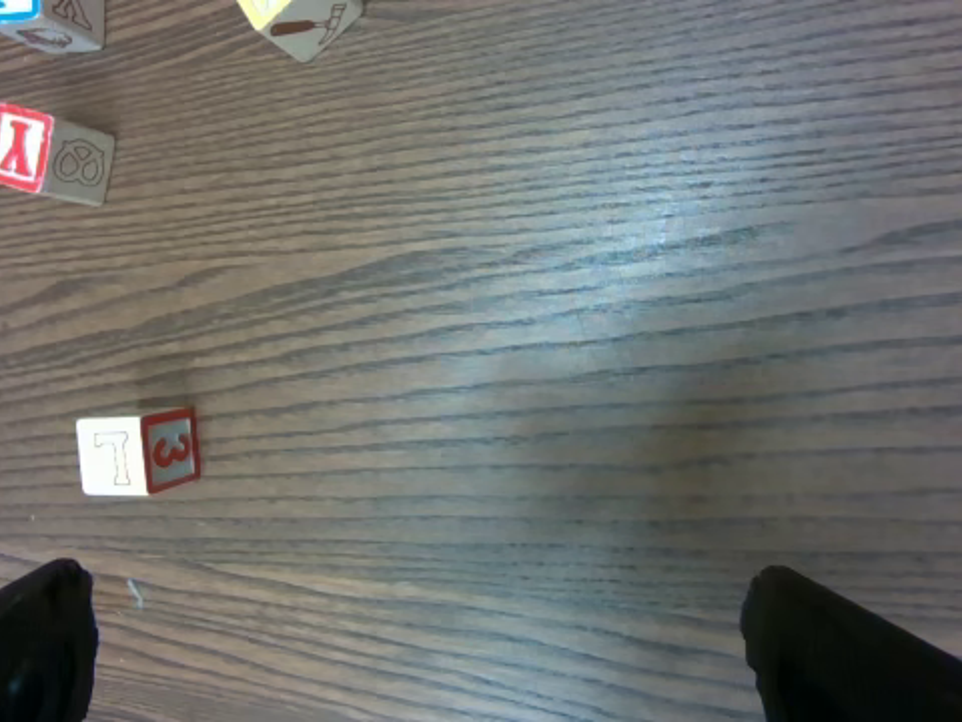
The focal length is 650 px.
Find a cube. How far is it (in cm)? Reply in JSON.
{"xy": [141, 450], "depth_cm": 23.4}
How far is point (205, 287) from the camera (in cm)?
25.7
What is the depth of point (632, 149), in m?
0.20
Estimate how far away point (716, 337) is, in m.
0.20
